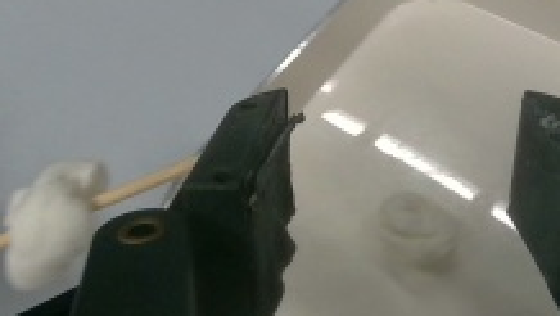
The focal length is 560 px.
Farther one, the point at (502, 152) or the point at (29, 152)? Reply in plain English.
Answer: Depth comparison of the point at (502, 152) and the point at (29, 152): the farther is the point at (29, 152).
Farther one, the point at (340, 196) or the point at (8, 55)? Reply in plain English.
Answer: Depth comparison of the point at (340, 196) and the point at (8, 55): the farther is the point at (8, 55).
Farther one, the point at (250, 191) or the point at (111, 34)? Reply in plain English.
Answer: Depth comparison of the point at (250, 191) and the point at (111, 34): the farther is the point at (111, 34).
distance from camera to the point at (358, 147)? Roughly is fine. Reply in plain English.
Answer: Looking through the camera, the point at (358, 147) is about 189 millimetres away.
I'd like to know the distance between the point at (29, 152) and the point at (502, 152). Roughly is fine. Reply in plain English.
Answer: The estimated distance from the point at (502, 152) to the point at (29, 152) is 177 millimetres.
